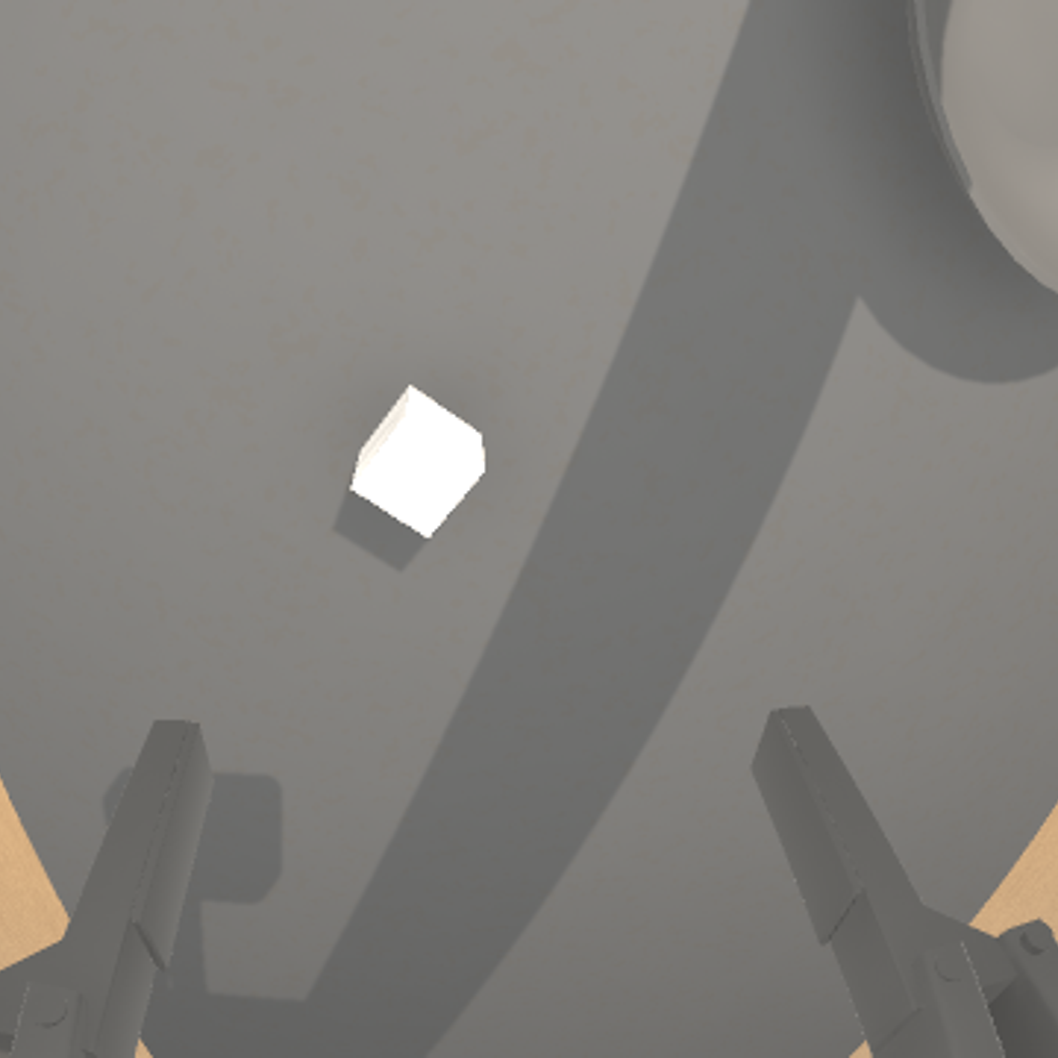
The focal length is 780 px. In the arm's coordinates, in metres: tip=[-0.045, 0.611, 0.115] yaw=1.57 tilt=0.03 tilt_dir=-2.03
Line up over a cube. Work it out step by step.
Cube: pixel (418, 462)
Where the gripper would land: (468, 422)
Offset right in the picture ≈ -0.014 m
Offset up in the picture ≈ -0.002 m
Picture right, in the arm's axes = (cos(yaw), sin(yaw)) = (cos(1.57), sin(1.57)) = (0.001, 1.000)
Picture up, in the arm's axes = (-sin(yaw), cos(yaw)) = (-1.000, 0.001)
Move = offset right × picture right + offset up × picture up = -0.014 × (0.001, 1.000) + (-0.002) × (-1.000, 0.001) = (0.002, -0.014) m
Target = tip + move = (-0.045, 0.611) + (0.002, -0.014) = (-0.043, 0.597) m
Length of the move = √(0.002² + (-0.014)²) = 0.014 m
Lined up already (within 0.02 m)? 0.014 < 0.02, so yes
